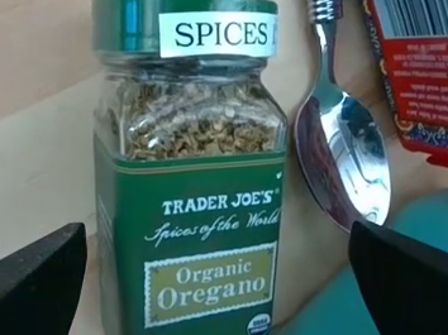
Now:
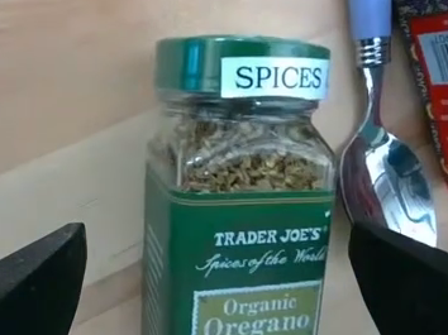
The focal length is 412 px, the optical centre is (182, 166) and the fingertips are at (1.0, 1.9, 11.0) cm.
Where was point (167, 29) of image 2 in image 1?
out of view
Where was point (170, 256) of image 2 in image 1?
[117, 228]
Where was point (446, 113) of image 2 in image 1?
[398, 68]
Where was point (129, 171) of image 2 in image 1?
[77, 139]
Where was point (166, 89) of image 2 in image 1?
[105, 50]
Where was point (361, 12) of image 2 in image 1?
out of view
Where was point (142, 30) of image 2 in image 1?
out of view
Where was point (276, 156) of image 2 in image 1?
[224, 118]
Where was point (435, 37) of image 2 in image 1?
out of view
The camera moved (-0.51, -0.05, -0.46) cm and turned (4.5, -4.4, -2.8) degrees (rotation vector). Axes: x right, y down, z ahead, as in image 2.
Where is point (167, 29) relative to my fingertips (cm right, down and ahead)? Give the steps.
Same point in image 1: out of view, so can't triangulate
Depth by eye ~ 12.1 cm
Right of the camera = (x - centre x) * depth / focal length = (167 - 182) * 12.1 / 412 = -0.4 cm
Down from the camera = (y - centre y) * depth / focal length = (29 - 166) * 12.1 / 412 = -4.0 cm
Offset = (right, down, depth) - fingertips = (-0.4, -4.0, 12.1) - (1.0, 1.9, 11.0) = (-1.4, -5.9, 1.1) cm
If I closed now, would that point be between the fingertips? no
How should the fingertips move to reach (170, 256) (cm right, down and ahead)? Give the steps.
Same point in image 1: (117, 228)
Lens distortion: small
Without the rotation = (117, 228) rotated by (-4.5, 4.4, 2.8) degrees = (145, 258)
Parallax in x = 145 - 170 = -25 px
Pixels from centre = 145 - 182 = -37 px
Depth = (focal length * move right - pixels from centre * move ahead) / parallax = (412 * (-0.51) - (-37) * (-0.46)) / (-25) = (-210.12 - 17.02) / (-25) = -227.14 / (-25) = 9.1 cm
Right of the camera = (x - centre x) * depth / focal length = (170 - 182) * 9.1 / 412 = -0.3 cm
Down from the camera = (y - centre y) * depth / focal length = (256 - 166) * 9.1 / 412 = 2.0 cm
Offset = (right, down, depth) - fingertips = (-0.3, 2.0, 9.1) - (1.0, 1.9, 11.0) = (-1.3, 0.1, -1.9) cm
If I closed now, would that point be between the fingertips? yes
